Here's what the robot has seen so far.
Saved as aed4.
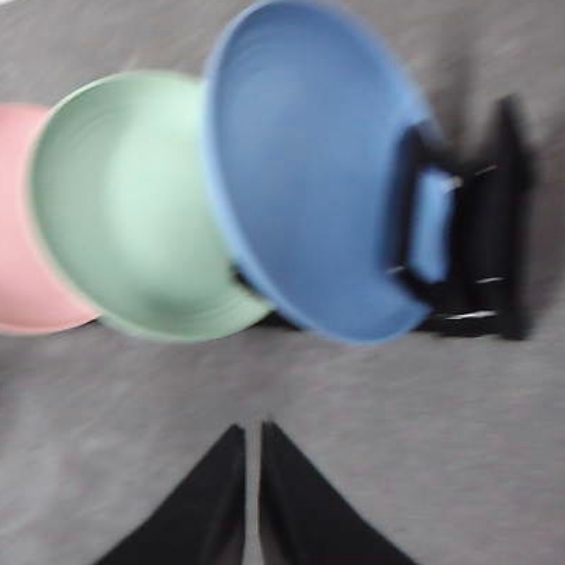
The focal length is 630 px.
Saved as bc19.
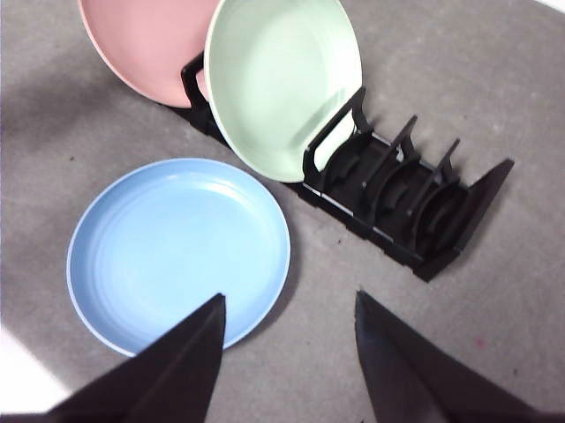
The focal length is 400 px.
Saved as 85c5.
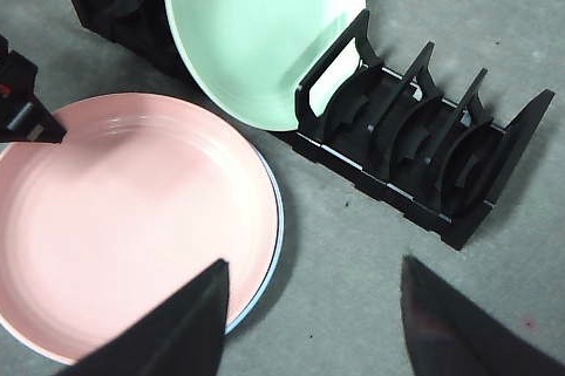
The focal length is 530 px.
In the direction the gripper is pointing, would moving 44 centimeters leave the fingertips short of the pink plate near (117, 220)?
no
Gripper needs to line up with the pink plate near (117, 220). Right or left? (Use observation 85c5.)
left
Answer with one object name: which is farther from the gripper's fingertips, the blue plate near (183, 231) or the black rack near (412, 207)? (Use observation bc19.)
blue plate
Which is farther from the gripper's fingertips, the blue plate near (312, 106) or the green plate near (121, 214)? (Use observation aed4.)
green plate
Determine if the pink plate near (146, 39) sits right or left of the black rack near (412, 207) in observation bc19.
left
